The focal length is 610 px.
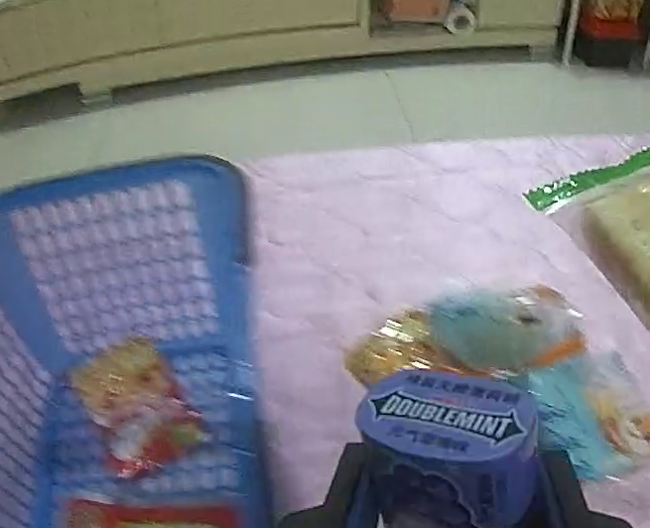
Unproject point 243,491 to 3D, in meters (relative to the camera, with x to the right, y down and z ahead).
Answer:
(-0.048, 0.121, 0.312)

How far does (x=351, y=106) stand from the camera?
1.481 metres

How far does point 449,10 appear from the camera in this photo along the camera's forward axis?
1.577 meters

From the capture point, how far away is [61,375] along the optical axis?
0.376 metres

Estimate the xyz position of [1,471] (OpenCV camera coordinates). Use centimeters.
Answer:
(-18.6, 10.8, 29.0)

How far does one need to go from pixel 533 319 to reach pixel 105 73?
1.536m

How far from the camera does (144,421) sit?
34.2 centimetres

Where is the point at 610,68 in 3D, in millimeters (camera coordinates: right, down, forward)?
(844, -613, 1639)

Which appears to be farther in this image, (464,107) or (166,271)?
(464,107)

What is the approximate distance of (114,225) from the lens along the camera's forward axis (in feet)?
1.105

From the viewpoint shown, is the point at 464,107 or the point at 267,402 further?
the point at 464,107

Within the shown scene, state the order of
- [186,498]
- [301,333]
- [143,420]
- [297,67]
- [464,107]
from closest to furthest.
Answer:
1. [186,498]
2. [143,420]
3. [301,333]
4. [464,107]
5. [297,67]

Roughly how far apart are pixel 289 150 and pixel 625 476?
115.2 cm

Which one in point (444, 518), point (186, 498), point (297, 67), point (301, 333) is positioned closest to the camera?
point (444, 518)

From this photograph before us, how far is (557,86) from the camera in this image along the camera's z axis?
60.99 inches

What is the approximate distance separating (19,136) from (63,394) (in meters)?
1.412

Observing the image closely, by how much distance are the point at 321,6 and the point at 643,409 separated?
1.459 metres

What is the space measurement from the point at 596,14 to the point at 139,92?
1324 mm

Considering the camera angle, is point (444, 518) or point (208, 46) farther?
point (208, 46)

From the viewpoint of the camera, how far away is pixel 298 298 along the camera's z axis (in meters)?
0.417

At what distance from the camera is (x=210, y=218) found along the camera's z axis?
1.080 feet

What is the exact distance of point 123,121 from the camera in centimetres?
151.0

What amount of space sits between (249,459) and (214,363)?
0.077m
